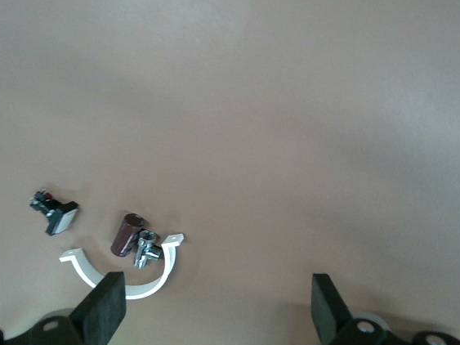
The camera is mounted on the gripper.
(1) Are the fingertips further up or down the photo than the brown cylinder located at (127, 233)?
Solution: Down.
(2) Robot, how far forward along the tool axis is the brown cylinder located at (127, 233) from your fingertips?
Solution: 28.6 centimetres.
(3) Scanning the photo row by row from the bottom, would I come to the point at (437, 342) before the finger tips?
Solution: Yes.
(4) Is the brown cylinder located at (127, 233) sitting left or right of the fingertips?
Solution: Left.
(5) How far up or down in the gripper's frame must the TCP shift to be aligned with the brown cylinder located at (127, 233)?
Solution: Down by 5.3 centimetres.
